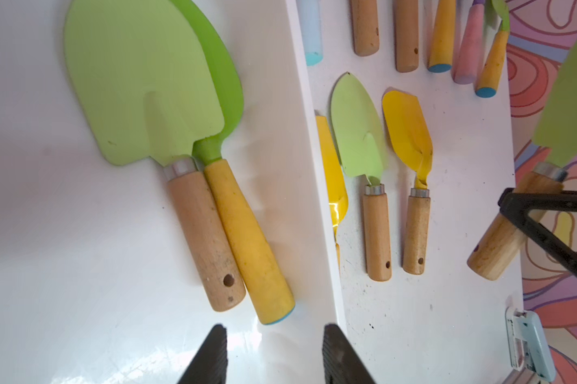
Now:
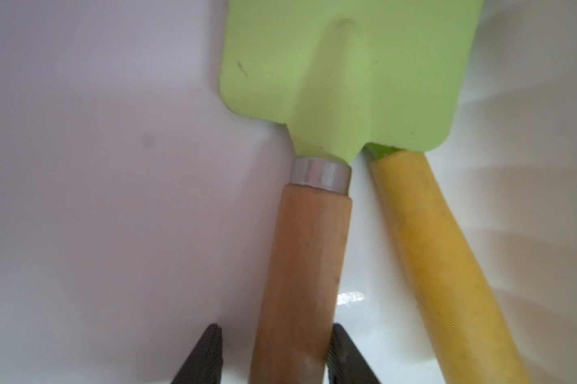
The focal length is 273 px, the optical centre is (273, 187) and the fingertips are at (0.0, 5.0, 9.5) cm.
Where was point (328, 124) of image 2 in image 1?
[169, 143]
